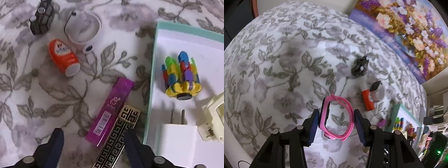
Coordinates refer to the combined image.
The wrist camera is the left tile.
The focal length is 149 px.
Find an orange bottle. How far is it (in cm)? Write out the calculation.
Pixel: (64, 59)
Edge pixels: (52, 59), (69, 47)
Span in the image = √((69 − 52)² + (59 − 47)²) = 21 px
Real span ≈ 2.6 cm
Distance = focal length × real span / span in the image = 149 × 2.6 / 21 = 18.4 cm
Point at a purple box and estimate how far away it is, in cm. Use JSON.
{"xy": [109, 112], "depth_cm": 15.4}
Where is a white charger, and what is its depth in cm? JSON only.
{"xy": [175, 143], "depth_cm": 11.4}
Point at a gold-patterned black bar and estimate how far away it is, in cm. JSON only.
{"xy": [117, 140], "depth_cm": 14.1}
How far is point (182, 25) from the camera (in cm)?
13.5
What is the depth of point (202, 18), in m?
0.159
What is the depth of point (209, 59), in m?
0.145
